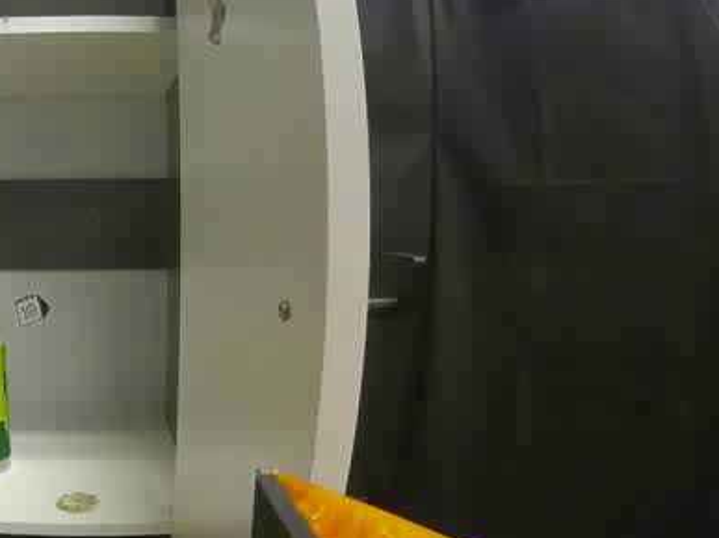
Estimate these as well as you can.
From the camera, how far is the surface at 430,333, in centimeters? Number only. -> 125.9
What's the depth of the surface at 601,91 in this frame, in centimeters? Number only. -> 96.3
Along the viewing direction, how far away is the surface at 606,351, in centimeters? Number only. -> 95.8
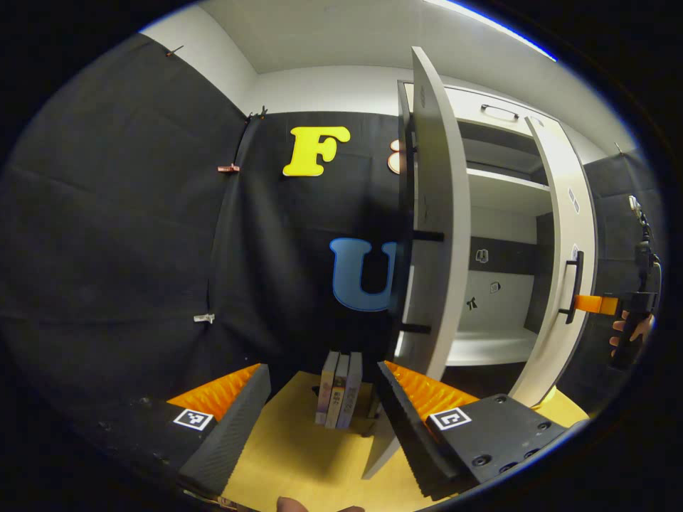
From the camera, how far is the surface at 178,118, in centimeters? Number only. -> 50.5
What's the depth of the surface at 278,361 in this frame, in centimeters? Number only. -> 90.7
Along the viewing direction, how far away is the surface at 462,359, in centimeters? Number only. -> 38.8
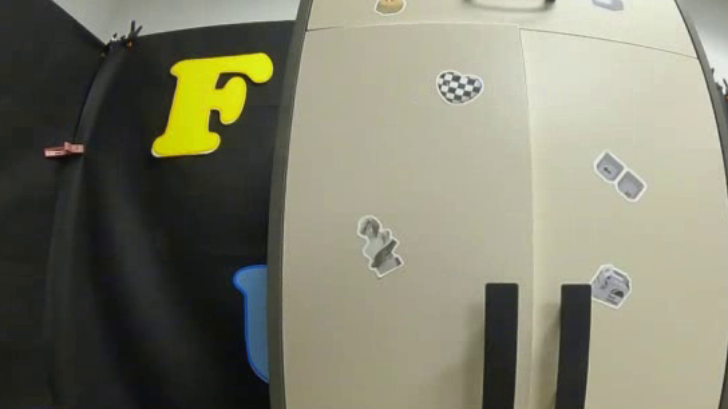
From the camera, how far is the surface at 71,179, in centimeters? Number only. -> 93.2
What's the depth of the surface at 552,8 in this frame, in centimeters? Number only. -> 45.4
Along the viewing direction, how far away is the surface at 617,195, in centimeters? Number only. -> 38.3
